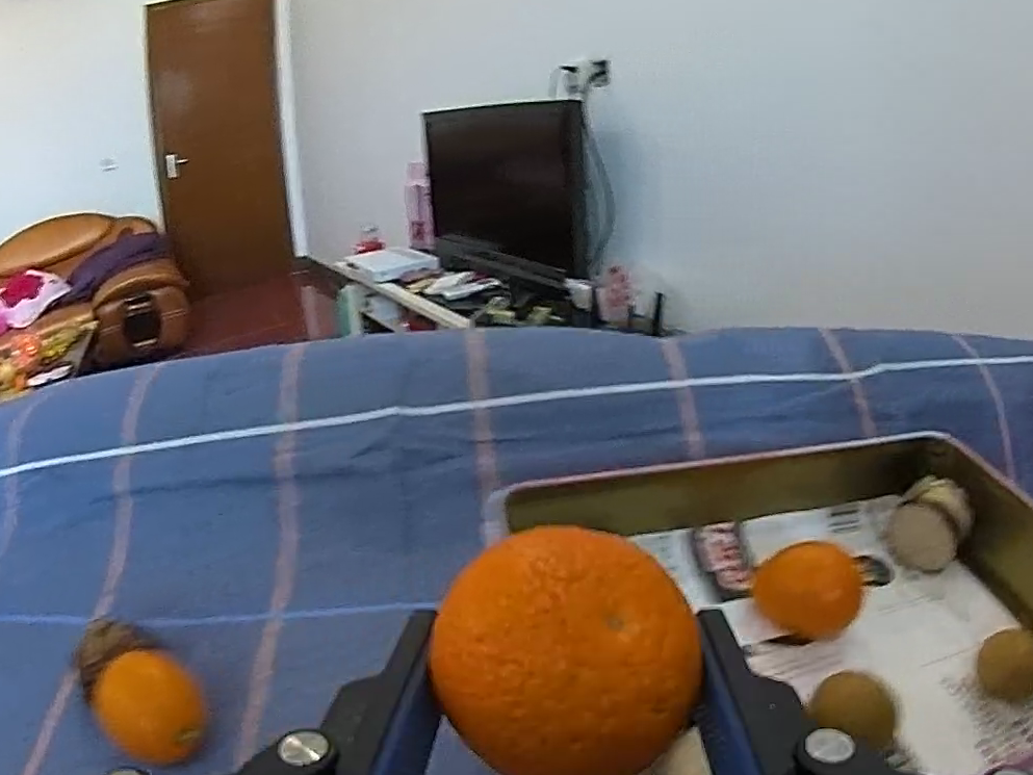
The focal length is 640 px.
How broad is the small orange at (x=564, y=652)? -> 4.3 centimetres.
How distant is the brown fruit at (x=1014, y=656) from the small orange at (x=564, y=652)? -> 17.3 centimetres.
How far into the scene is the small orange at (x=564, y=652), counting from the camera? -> 9.0 centimetres.
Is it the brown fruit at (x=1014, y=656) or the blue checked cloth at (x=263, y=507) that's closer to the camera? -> The brown fruit.
